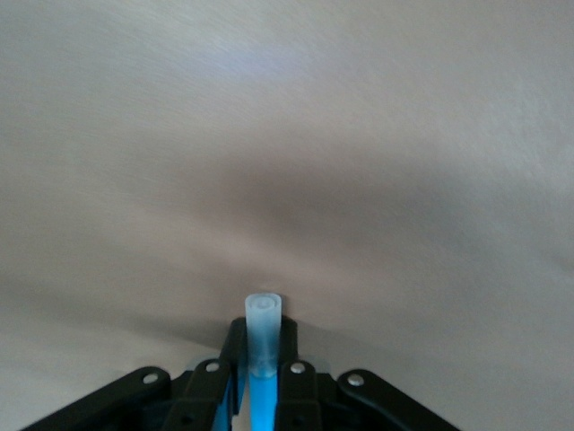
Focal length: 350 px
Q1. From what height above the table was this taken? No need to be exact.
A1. It's 131 millimetres up.

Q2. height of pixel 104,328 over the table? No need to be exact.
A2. Its height is 0 millimetres.

